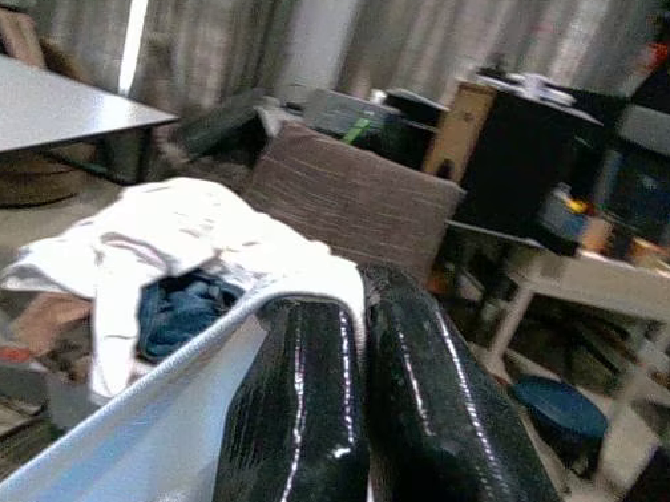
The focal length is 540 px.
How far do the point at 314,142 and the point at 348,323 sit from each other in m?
0.89

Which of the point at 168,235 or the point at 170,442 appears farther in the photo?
the point at 168,235

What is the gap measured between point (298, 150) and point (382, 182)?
16.4 centimetres

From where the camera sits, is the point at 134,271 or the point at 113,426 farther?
the point at 134,271

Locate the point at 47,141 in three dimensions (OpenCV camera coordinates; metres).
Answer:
(-0.543, -0.206, 0.964)

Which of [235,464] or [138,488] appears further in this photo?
[138,488]

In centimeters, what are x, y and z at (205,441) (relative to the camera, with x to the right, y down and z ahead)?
(-2.5, 3.6, 10.1)

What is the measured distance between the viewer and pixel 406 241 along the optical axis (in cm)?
88.1

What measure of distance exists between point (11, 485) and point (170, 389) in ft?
0.14

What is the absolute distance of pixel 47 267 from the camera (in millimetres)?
536

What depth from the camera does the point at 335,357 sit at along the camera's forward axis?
0.224 ft

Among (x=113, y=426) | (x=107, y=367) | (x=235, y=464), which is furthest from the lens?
(x=107, y=367)

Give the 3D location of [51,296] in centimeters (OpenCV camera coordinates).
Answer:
(-28.7, 4.6, 52.4)

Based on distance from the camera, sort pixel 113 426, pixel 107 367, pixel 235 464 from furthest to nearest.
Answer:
1. pixel 107 367
2. pixel 113 426
3. pixel 235 464

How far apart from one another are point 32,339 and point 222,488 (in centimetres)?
53.7

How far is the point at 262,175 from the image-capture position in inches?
37.71

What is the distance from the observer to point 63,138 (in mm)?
1003

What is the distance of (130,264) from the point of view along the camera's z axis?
540 mm

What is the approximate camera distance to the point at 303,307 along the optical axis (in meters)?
0.08

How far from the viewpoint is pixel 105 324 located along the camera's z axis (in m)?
0.50

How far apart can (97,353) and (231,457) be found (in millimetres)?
476

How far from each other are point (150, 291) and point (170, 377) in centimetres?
48.0

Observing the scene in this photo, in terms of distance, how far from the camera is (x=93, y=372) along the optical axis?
48.2 centimetres
